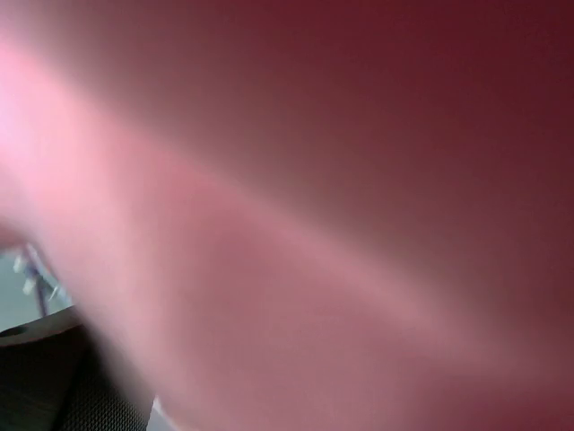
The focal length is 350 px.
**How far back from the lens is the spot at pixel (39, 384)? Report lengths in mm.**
Roughly 64 mm.

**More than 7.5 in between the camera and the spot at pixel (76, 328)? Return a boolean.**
False

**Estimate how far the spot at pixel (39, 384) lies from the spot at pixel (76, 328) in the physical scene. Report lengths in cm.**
Roughly 2 cm.

